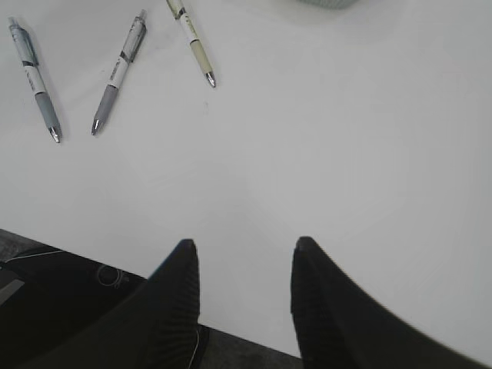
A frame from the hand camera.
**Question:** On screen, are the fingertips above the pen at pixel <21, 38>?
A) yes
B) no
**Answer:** B

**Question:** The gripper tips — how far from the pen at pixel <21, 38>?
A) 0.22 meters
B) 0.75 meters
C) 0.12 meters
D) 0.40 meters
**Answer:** D

